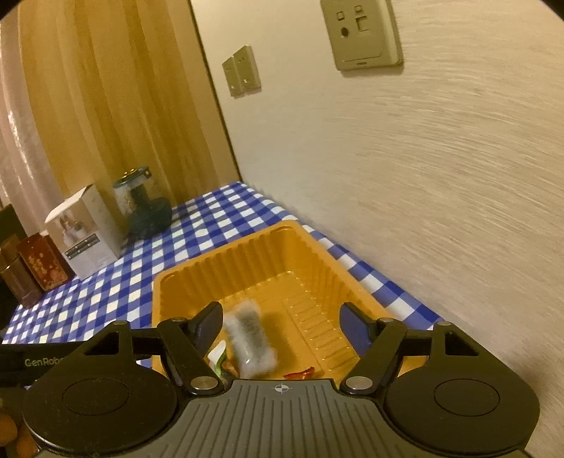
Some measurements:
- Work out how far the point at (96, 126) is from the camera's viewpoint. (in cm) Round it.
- 52 centimeters
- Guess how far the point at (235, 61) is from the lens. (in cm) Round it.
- 42 centimeters
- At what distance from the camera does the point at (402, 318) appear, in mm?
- 261 millimeters
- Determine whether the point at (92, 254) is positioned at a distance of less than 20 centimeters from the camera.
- no
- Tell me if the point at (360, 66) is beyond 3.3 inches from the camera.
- yes
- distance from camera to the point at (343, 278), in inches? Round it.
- 10 inches
